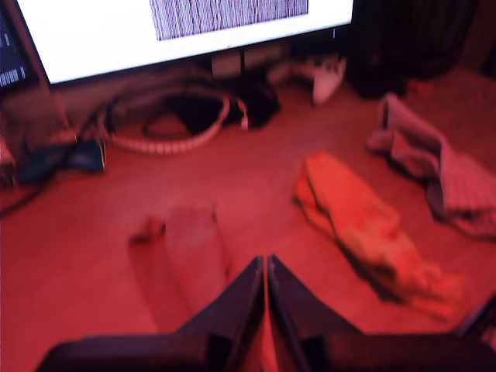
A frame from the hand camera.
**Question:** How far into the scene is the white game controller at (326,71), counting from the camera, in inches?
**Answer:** Around 25.5in

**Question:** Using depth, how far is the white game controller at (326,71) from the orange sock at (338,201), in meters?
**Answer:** Around 0.331m

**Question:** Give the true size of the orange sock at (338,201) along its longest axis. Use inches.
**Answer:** Around 8.9in

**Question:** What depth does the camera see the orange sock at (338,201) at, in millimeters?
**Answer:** Around 414mm

